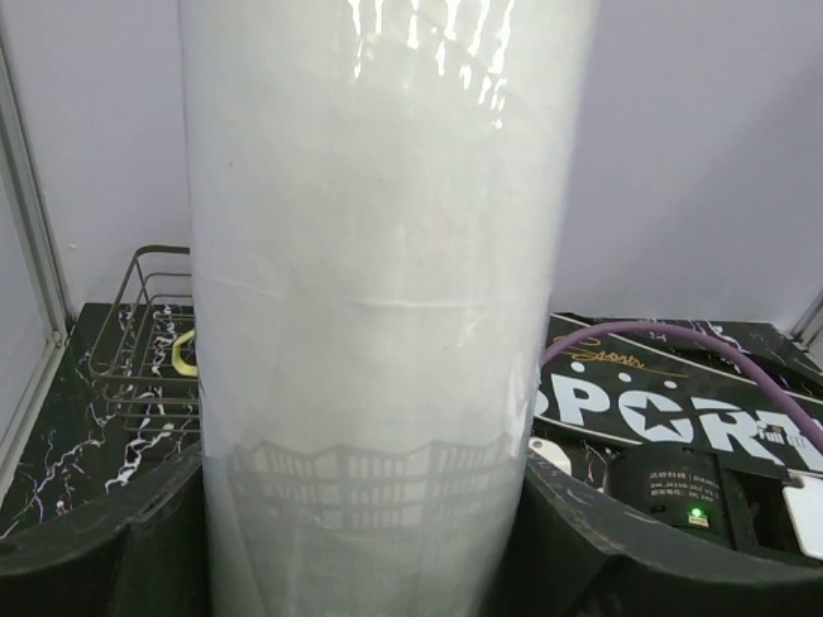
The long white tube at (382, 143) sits 9 centimeters from the gripper's fingertips.
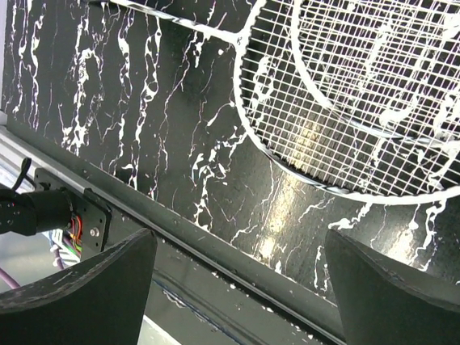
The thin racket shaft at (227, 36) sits 25 centimeters from the gripper's fingertips.
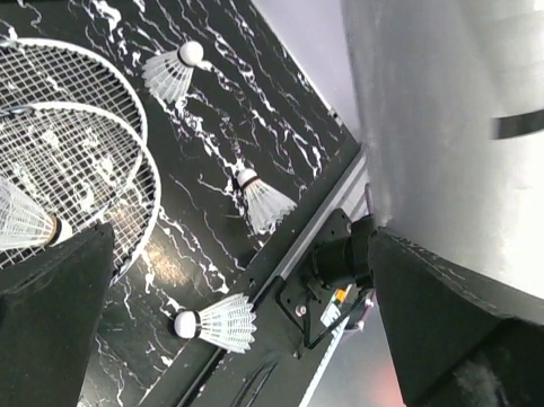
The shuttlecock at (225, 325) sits 34 centimeters from the gripper's fingertips.
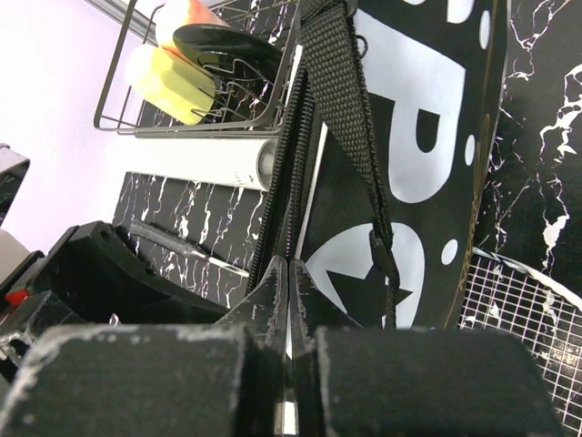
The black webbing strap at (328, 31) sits 9 centimeters from the gripper's fingertips.
